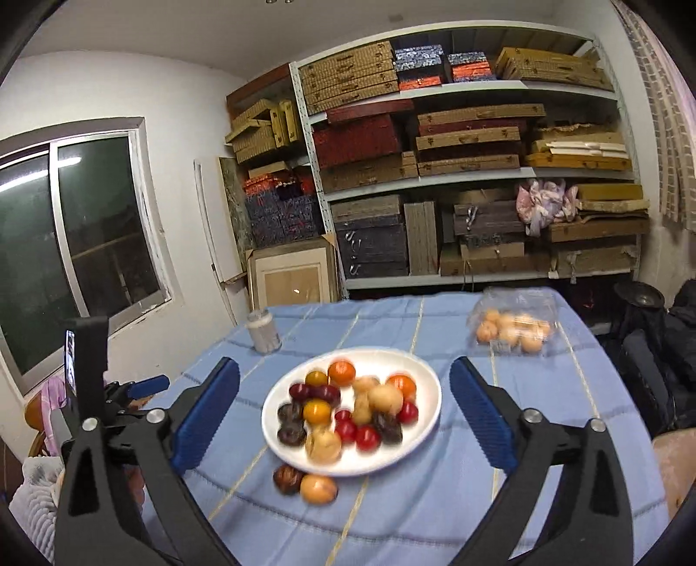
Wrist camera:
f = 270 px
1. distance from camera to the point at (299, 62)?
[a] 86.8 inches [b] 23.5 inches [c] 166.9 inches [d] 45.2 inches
[d]
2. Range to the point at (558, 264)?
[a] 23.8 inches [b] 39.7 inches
[b]
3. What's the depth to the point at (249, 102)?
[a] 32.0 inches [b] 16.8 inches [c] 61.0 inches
[c]
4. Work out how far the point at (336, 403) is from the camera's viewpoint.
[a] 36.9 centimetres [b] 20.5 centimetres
[a]
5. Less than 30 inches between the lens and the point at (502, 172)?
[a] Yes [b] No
[b]
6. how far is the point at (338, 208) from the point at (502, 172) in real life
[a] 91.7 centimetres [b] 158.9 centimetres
[a]
